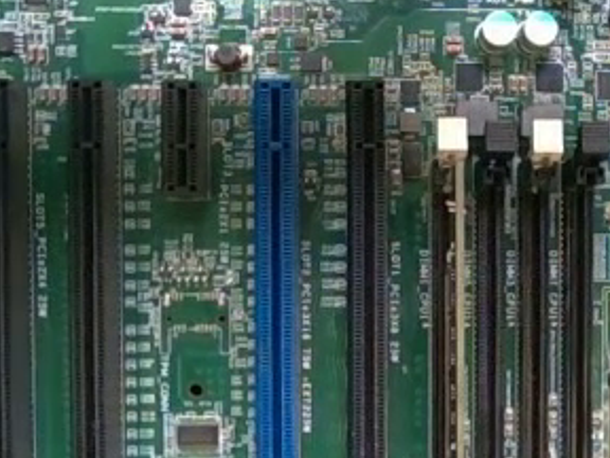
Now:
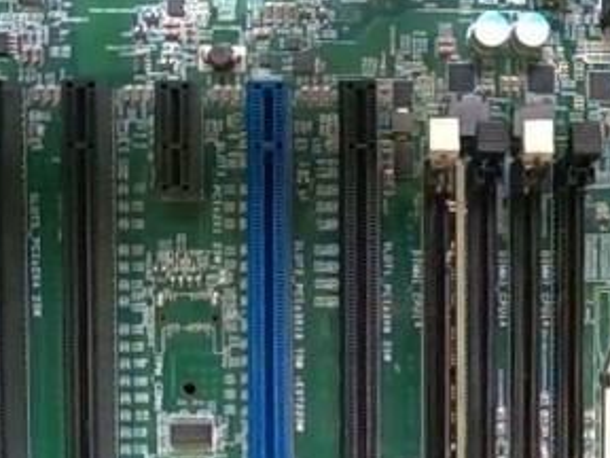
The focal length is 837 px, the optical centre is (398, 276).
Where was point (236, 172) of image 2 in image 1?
[242, 172]
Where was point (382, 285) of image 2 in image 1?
[389, 285]
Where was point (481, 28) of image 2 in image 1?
[490, 27]
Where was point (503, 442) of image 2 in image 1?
[511, 443]
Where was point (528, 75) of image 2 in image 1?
[536, 74]
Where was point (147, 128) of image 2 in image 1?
[153, 127]
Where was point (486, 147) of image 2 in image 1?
[494, 147]
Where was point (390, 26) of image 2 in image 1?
[397, 25]
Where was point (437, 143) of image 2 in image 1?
[445, 142]
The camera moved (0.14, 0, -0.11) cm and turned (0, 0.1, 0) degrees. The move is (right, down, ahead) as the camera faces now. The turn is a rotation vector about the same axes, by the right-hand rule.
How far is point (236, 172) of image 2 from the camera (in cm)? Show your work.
Match in image 1: (242, 172)
Lens distortion: small
With the camera's turn undone = (242, 172) rotated by (0, -0.1, 0) degrees = (240, 172)
Parallax in x = 240 - 236 = 4 px, too small to triangulate
Depth: about 19.6 cm
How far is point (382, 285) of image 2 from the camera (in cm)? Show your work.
Match in image 1: (389, 285)
Lens distortion: small
With the camera's turn undone = (389, 285) rotated by (0, -0.1, 0) degrees = (388, 285)
Parallax in x = 388 - 382 = 6 px, too small to triangulate
Depth: about 19.7 cm
